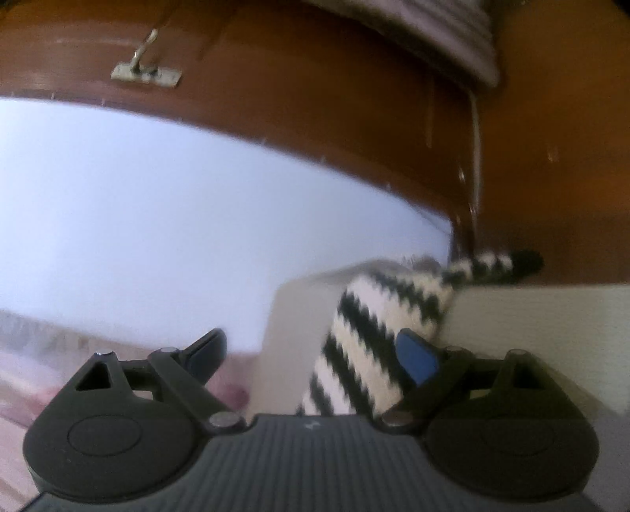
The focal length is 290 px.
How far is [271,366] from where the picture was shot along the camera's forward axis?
1.451ft

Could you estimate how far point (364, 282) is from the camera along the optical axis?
22.6 cm

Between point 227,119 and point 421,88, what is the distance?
1.753ft

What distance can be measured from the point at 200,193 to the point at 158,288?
183 mm

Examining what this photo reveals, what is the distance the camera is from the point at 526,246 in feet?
1.68

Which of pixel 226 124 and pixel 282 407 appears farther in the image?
pixel 226 124

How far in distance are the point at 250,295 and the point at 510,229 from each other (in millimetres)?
604

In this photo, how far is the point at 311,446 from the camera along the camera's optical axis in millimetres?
47

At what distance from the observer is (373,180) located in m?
0.60

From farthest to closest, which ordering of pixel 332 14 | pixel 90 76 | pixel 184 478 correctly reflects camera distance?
pixel 332 14 > pixel 90 76 > pixel 184 478

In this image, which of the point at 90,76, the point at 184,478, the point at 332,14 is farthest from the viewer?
the point at 332,14

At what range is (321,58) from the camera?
1.769ft

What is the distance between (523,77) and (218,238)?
89.3 cm

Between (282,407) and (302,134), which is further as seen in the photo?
(302,134)

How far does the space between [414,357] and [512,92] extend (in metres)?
0.87

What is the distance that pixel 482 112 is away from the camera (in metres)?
0.68

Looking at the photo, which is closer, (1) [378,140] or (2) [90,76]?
(2) [90,76]

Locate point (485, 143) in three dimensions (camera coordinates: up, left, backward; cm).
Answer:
(32.6, -50.6, -66.3)

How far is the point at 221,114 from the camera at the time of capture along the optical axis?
18.73 inches

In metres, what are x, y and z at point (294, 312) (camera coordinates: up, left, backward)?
(-0.077, 0.018, -0.406)

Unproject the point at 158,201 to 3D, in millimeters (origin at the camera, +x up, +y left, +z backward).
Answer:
(99, 259, -448)

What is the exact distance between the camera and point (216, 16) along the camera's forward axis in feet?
1.44

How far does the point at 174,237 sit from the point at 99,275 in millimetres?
157
